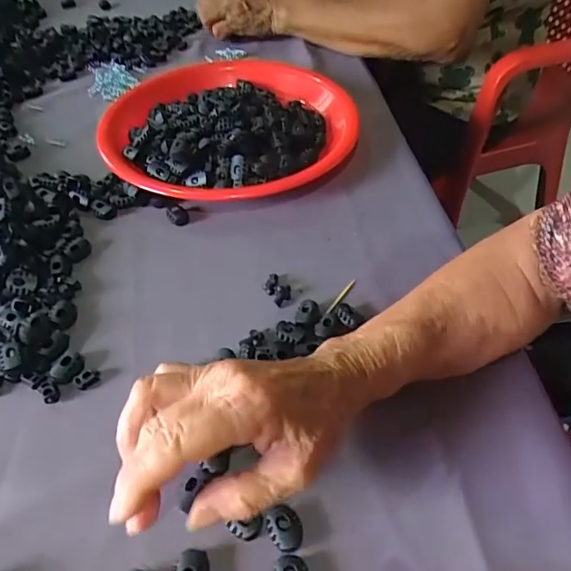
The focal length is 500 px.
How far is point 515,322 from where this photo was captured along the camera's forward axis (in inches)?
12.52

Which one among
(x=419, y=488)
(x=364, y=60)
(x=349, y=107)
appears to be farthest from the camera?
(x=364, y=60)

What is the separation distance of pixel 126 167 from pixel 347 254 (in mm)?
215

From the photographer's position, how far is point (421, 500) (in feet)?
0.920

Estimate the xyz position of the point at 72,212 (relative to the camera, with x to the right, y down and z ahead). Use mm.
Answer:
(-188, -65, 442)

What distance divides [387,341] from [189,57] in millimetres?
551

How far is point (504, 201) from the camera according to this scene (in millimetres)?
1242

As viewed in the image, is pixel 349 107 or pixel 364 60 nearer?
pixel 349 107

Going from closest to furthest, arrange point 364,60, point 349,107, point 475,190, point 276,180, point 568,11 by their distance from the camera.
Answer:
1. point 276,180
2. point 349,107
3. point 364,60
4. point 568,11
5. point 475,190

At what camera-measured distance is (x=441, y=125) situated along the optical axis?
72.1cm

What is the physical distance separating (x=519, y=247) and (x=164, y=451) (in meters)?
0.256

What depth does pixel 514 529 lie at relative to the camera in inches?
10.51

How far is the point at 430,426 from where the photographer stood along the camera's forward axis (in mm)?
301

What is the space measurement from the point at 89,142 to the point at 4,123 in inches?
3.65

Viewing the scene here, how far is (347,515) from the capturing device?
276mm

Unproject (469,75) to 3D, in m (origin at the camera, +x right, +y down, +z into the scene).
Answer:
(0.259, -0.296, 0.703)

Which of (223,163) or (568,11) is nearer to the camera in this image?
(223,163)

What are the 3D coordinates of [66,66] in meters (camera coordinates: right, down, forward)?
(-0.273, -0.274, 0.623)

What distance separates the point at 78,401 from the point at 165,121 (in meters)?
0.291

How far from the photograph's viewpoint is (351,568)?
0.261 meters

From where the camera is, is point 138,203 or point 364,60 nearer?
point 138,203

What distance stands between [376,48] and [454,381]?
47.8 cm

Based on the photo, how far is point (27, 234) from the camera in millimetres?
401
